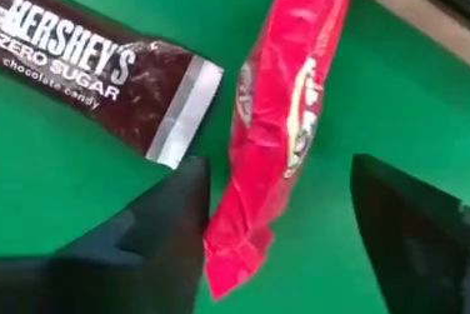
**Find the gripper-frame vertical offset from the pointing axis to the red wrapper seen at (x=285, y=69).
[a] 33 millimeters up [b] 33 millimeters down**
[a] 33 millimeters up

